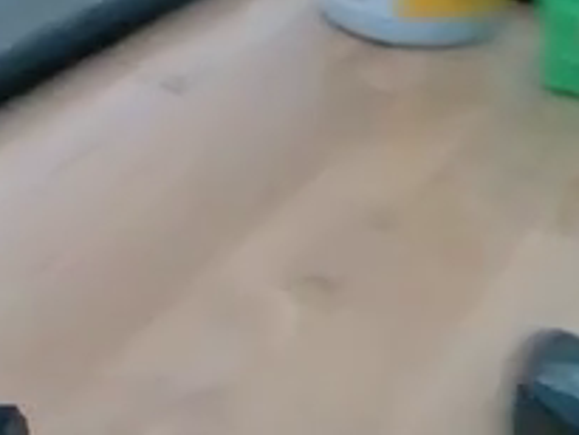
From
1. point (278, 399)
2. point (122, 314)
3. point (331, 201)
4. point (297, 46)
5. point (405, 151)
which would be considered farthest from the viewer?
point (297, 46)

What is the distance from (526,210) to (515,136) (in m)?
0.065

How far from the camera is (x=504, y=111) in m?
0.483

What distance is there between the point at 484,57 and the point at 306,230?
20.2 centimetres

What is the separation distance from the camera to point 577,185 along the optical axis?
42.7cm

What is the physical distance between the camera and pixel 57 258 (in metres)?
0.363

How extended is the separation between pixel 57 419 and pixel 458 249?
0.582ft

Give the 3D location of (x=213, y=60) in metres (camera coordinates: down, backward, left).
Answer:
(-0.088, -0.519, 0.044)

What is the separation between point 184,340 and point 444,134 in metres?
0.194

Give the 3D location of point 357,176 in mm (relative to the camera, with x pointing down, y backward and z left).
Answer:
(-18, -426, -29)

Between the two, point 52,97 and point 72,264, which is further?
point 52,97

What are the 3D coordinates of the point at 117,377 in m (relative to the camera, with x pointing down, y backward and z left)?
(0.055, -0.310, 0.060)

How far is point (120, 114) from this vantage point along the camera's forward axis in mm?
465

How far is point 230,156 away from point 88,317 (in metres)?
0.129

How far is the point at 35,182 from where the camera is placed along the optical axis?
408 mm

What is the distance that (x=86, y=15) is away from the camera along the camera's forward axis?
523mm

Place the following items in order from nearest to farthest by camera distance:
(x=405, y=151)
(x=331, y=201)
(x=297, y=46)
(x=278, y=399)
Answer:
(x=278, y=399) < (x=331, y=201) < (x=405, y=151) < (x=297, y=46)

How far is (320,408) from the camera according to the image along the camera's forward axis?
11.97 inches

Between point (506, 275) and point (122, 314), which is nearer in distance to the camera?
point (122, 314)

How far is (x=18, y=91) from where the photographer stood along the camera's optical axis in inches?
18.40

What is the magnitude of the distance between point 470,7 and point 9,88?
0.258 meters

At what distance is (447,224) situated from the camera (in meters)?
0.397

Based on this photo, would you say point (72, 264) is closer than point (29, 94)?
Yes
